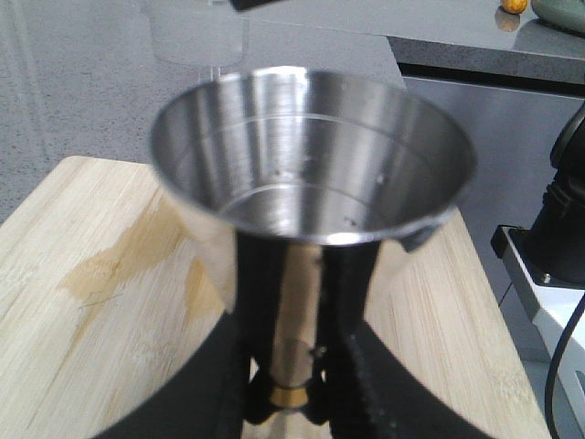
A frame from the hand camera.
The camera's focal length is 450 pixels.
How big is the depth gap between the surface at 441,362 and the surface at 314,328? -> The surface at 441,362 is more remote from the camera than the surface at 314,328 by 5.2 inches.
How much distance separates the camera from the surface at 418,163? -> The depth at the surface at 418,163 is 4.0 inches.
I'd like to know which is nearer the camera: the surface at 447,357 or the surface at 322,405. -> In the depth comparison of the surface at 447,357 and the surface at 322,405, the closer one is the surface at 322,405.
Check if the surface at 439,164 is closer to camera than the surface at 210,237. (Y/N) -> N
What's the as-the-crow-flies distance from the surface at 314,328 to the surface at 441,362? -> The segment joining the surface at 314,328 and the surface at 441,362 has a length of 6.2 inches.
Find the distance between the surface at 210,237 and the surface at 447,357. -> The straight-line distance between the surface at 210,237 and the surface at 447,357 is 7.2 inches.
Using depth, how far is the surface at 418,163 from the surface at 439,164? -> The distance of the surface at 418,163 from the surface at 439,164 is about 0.3 inches.
